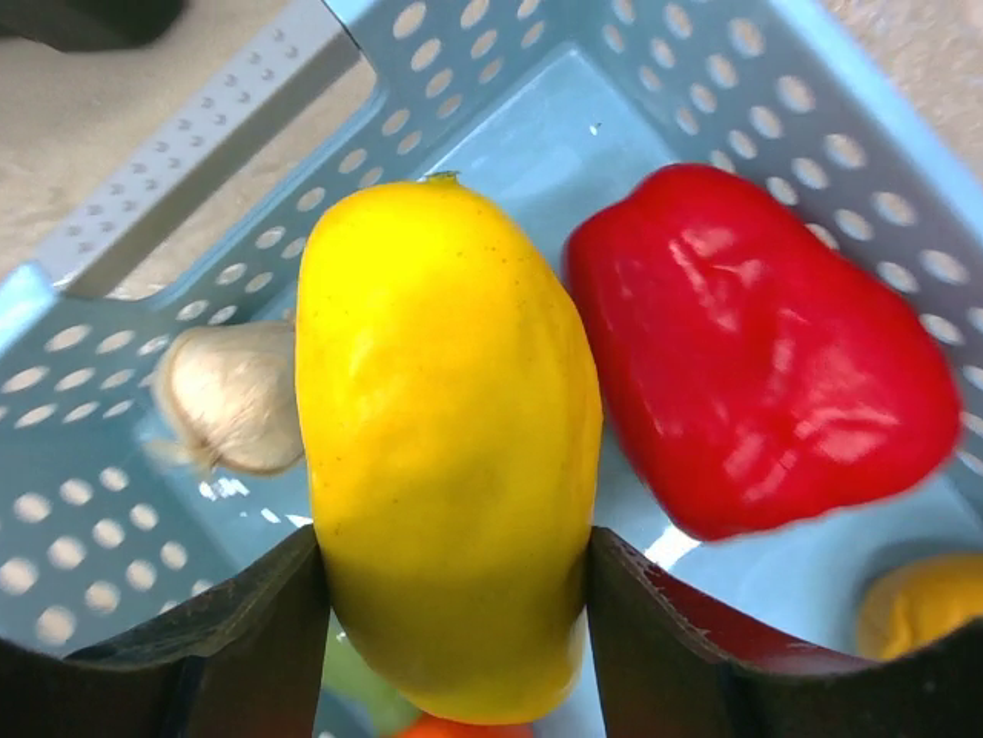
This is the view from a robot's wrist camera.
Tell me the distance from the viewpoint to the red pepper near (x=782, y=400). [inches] 5.4 in.
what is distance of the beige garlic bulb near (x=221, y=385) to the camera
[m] 0.174 m.
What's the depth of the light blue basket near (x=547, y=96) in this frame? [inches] 7.9 in.
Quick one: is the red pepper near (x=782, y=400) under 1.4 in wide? No.
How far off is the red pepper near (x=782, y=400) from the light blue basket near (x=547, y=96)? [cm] 11.7 cm.
